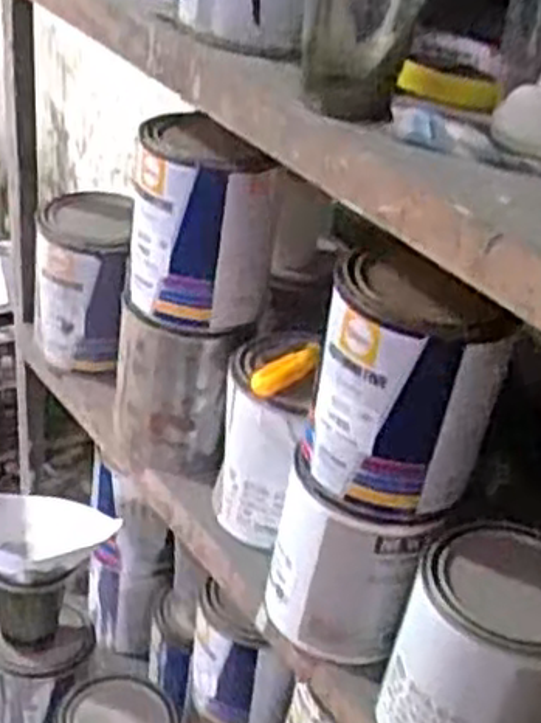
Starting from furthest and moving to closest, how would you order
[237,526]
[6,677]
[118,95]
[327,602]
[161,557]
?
[118,95]
[161,557]
[6,677]
[237,526]
[327,602]

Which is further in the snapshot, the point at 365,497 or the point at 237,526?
the point at 237,526

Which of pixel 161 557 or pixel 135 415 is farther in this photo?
pixel 161 557

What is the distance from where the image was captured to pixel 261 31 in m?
0.66

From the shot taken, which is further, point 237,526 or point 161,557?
point 161,557

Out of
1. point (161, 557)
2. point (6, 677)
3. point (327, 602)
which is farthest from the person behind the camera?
point (161, 557)

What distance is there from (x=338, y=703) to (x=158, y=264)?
1.136ft

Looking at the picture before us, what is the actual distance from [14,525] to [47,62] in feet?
3.14

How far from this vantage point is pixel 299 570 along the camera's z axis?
692 mm

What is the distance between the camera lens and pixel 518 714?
58.5 centimetres

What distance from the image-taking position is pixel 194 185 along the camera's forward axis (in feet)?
2.47

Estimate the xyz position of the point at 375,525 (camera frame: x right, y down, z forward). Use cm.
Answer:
(6.5, 10.2, 64.5)

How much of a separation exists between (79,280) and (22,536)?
247 mm

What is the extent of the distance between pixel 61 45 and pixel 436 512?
1.23 meters

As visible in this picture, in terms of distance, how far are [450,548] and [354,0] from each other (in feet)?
1.05

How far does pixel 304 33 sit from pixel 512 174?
0.16 metres

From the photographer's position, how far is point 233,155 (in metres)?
0.75

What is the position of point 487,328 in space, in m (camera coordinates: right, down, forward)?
(0.116, -0.017, 0.570)

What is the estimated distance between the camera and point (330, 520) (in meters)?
0.65

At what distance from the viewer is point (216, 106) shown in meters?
0.67

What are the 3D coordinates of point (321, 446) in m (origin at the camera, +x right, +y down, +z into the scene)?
(0.031, 0.052, 0.640)

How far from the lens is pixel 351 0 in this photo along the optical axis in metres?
0.61

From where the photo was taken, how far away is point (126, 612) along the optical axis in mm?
1110
